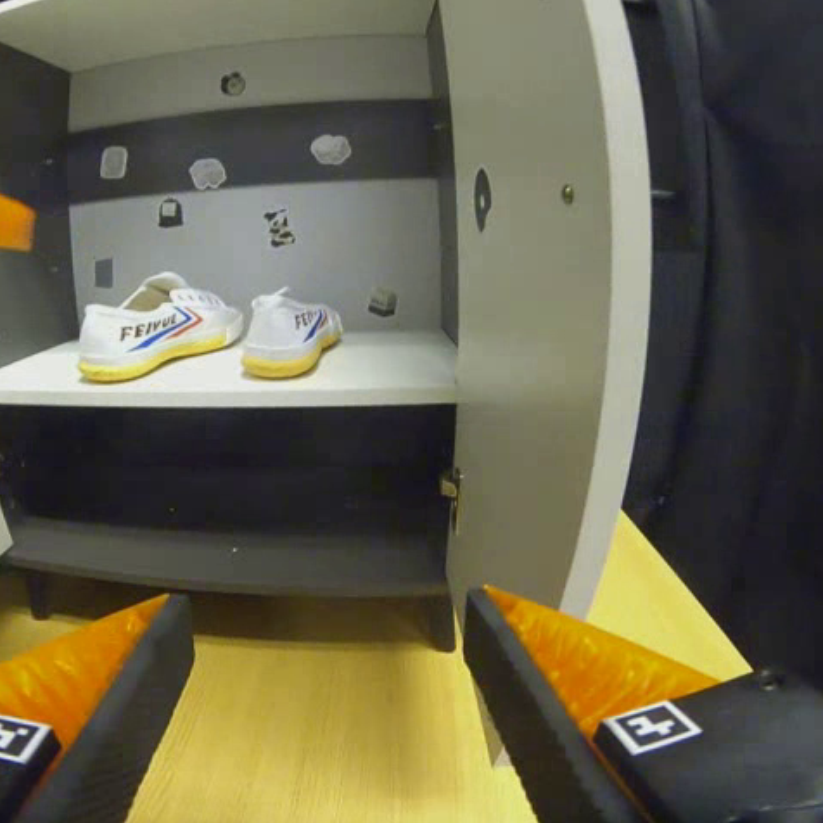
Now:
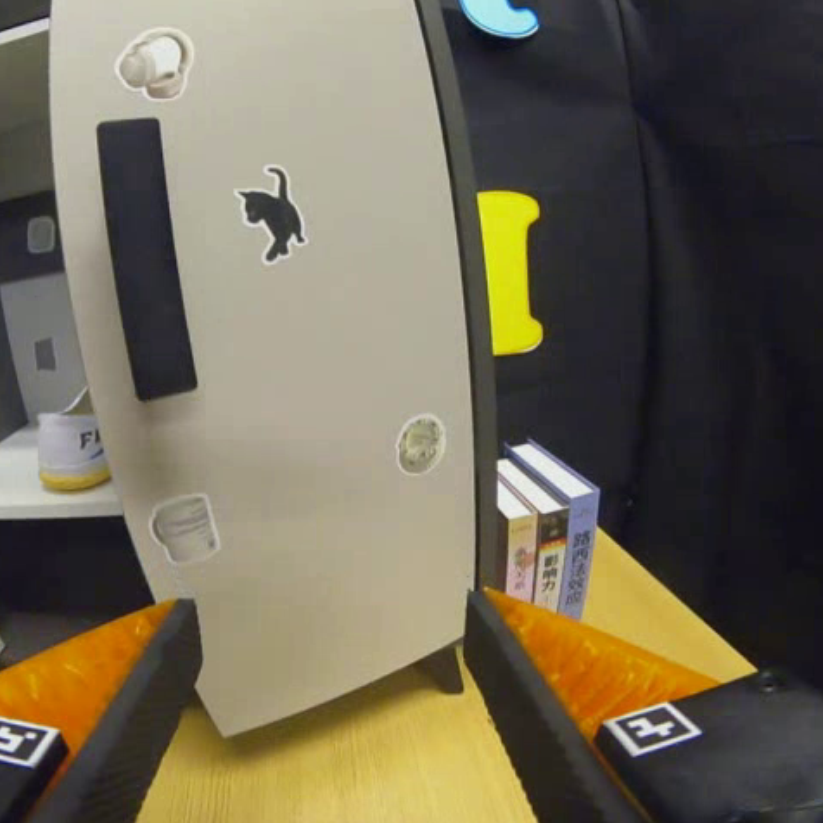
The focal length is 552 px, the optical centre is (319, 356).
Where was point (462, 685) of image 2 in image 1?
[453, 648]
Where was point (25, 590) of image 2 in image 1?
[47, 495]
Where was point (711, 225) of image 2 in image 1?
[768, 222]
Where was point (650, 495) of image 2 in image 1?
[683, 494]
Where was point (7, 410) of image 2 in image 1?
[62, 320]
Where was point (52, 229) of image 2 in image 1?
[127, 160]
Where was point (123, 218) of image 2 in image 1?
moved
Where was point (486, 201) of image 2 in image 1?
hidden
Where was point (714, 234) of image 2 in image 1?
[771, 231]
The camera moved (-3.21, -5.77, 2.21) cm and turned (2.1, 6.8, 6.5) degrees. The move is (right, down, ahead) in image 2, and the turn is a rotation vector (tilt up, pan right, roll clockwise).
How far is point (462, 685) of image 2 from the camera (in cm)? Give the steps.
In image 1: (453, 648)
Lens distortion: too large to triangulate
Depth by eye ≈ 47.4 cm
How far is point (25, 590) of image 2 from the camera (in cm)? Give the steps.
In image 1: (47, 495)
Lens distortion: too large to triangulate
Depth by eye ≈ 53.9 cm
